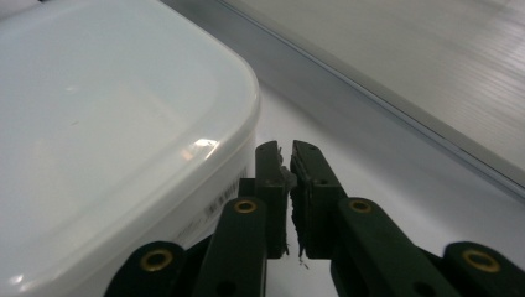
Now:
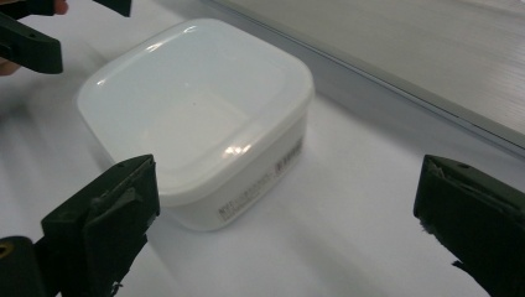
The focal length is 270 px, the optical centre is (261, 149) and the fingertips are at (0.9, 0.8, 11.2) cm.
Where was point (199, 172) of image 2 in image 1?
[58, 253]
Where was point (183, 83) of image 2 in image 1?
[66, 87]
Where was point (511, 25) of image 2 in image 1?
[508, 24]
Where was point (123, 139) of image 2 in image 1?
out of view
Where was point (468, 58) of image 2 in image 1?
[459, 63]
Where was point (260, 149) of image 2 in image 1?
[171, 204]
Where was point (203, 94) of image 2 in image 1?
[95, 105]
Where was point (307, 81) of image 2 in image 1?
[252, 88]
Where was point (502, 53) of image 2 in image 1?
[497, 59]
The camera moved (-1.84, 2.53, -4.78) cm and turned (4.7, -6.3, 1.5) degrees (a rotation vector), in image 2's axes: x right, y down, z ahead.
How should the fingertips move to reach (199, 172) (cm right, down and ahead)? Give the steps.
Same point in image 1: (58, 253)
Lens distortion: small
Corrected for the turn = (58, 253) rotated by (-4.7, 6.3, -1.5) degrees = (98, 275)
Disparity in y = 275 - 172 = 103 px
Pixels from centre = 275 - 149 = 126 px
Depth = (focal length * move down - pixels from centre * move ahead) / disparity = (270 * 2.53 - 126 * (-4.78)) / 103 = (683.1 - (-602.28)) / 103 = 1285.38 / 103 = 12.5 cm
Right of the camera = (x - centre x) * depth / focal length = (199 - 261) * 12.5 / 270 = -2.9 cm
Down from the camera = (y - centre y) * depth / focal length = (172 - 149) * 12.5 / 270 = 1.1 cm
From the fingertips = (right, down, depth) - fingertips = (-2.9, 1.1, 12.5) - (0.9, 0.8, 11.2) = (-3.8, 0.3, 1.3) cm
Between the fingers? maybe
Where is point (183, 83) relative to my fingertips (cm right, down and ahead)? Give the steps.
Same point in image 1: (66, 87)
Lens distortion: small
Corrected for the turn = (66, 87) rotated by (-4.7, 6.3, -1.5) degrees = (109, 118)
Disparity in x = 109 - 183 = -74 px
Pixels from centre = 109 - 261 = -152 px
Depth = (focal length * move right - pixels from centre * move ahead) / disparity = (270 * (-1.84) - (-152) * (-4.78)) / (-74) = (-496.8 - 726.56) / (-74) = -1223.36 / (-74) = 16.5 cm
Right of the camera = (x - centre x) * depth / focal length = (183 - 261) * 16.5 / 270 = -4.8 cm
Down from the camera = (y - centre y) * depth / focal length = (83 - 149) * 16.5 / 270 = -4.0 cm
From the fingertips = (right, down, depth) - fingertips = (-4.8, -4.0, 16.5) - (0.9, 0.8, 11.2) = (-5.7, -4.8, 5.3) cm
Between the fingers? no
